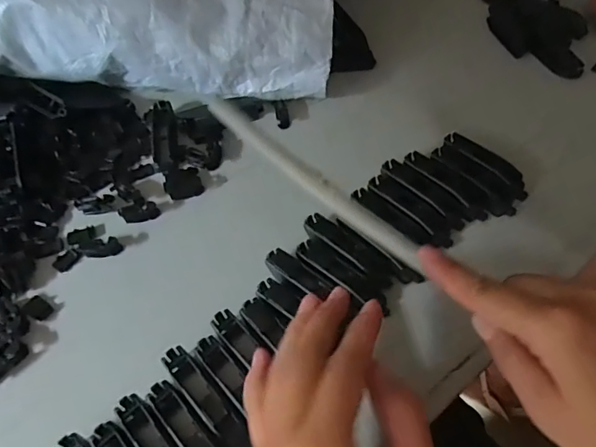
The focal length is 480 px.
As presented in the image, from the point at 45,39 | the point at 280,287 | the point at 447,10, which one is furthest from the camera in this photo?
the point at 447,10

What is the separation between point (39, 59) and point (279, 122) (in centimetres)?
21.0

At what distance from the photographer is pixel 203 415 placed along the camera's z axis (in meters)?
0.284

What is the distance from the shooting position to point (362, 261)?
0.330 meters

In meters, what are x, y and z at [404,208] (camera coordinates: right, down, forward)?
(0.078, -0.011, 0.349)

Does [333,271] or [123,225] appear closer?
[333,271]

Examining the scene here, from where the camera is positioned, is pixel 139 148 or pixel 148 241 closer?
pixel 148 241

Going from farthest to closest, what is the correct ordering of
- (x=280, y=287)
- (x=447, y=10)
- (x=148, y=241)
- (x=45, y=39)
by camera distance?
(x=447, y=10)
(x=45, y=39)
(x=148, y=241)
(x=280, y=287)

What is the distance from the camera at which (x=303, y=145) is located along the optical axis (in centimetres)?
41.1

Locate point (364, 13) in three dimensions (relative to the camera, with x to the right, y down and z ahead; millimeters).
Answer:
(69, -218, 501)

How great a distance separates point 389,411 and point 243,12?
33.2 centimetres

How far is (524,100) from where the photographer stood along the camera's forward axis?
1.393 feet

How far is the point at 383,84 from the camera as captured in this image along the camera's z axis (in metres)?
0.447

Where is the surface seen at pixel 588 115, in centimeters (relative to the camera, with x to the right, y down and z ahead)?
(25.3, -9.4, 40.6)

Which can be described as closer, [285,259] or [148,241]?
[285,259]

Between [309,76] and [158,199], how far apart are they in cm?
16.2

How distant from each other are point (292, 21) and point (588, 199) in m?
0.284

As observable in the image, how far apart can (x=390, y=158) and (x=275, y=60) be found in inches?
5.11

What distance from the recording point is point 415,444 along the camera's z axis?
8.05 inches

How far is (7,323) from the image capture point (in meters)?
0.339

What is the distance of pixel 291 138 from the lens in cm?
41.8

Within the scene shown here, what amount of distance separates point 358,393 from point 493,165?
0.227 m

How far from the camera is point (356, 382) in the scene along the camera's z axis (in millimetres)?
214
